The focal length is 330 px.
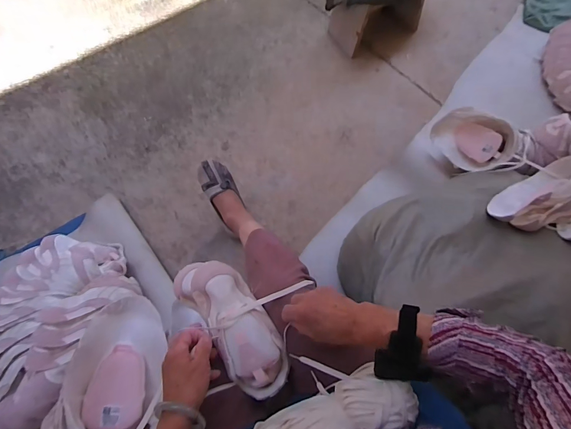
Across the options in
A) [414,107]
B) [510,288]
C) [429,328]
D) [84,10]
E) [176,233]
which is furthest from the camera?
[84,10]

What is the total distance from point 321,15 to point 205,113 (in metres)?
0.698

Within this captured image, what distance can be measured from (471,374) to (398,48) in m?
1.278

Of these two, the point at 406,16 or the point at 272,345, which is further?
the point at 406,16

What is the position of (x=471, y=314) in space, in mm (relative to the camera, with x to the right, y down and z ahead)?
(231, 124, 416)

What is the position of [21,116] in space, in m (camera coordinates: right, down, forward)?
(-0.962, -0.358, 1.220)

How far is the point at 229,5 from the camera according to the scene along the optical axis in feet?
4.792

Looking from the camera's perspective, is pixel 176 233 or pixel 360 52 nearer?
pixel 176 233

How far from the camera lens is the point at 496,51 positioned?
1.287m

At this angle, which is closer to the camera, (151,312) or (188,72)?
(151,312)

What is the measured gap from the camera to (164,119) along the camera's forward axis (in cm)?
118.6

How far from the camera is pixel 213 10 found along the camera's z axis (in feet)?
4.731

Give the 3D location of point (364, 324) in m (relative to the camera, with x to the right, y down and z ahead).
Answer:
(0.102, 0.143, 0.435)

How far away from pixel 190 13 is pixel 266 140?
29.69 inches

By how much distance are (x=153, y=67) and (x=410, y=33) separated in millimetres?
1043

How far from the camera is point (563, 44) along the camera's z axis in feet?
3.902

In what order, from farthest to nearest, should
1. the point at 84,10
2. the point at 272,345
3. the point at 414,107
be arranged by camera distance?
the point at 84,10
the point at 414,107
the point at 272,345

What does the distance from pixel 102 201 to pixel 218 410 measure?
0.753 metres

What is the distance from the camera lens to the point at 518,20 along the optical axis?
137.4cm

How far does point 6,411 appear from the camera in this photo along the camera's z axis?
70.9 centimetres

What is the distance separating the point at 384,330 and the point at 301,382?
0.188 metres

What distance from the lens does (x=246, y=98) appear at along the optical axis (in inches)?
48.00

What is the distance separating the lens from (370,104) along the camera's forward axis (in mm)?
1168
